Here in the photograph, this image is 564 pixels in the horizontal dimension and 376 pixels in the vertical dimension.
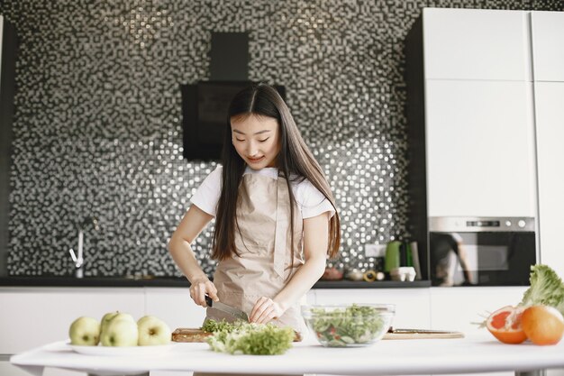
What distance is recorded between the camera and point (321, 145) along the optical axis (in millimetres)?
4102

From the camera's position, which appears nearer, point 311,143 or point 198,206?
point 198,206

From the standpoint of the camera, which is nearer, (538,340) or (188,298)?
(538,340)

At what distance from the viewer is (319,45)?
4188 millimetres

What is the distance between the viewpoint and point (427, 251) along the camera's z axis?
3.65m

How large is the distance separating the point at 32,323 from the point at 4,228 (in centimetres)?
77

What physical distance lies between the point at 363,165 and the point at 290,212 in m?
2.07

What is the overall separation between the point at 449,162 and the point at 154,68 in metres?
1.78

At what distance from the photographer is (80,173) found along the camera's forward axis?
402cm

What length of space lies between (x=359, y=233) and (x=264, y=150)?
2129 millimetres

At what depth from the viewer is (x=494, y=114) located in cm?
368

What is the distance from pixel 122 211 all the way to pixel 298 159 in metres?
2.16

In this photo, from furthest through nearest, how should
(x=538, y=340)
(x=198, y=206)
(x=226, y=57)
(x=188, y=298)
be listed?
1. (x=226, y=57)
2. (x=188, y=298)
3. (x=198, y=206)
4. (x=538, y=340)

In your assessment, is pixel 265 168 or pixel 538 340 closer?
pixel 538 340

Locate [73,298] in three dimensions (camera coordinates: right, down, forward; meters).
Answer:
(-1.01, 0.54, 3.39)

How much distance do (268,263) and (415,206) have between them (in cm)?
203

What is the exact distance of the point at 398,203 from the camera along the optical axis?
13.4ft

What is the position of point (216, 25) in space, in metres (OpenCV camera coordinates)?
(-0.39, -0.96, 4.14)

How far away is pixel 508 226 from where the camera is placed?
3639 millimetres

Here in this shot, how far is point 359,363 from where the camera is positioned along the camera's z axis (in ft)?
4.26

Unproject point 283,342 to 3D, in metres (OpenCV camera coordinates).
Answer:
(0.00, 0.31, 1.39)

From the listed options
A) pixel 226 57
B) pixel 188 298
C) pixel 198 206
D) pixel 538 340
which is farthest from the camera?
pixel 226 57

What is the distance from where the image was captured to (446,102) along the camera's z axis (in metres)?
3.69
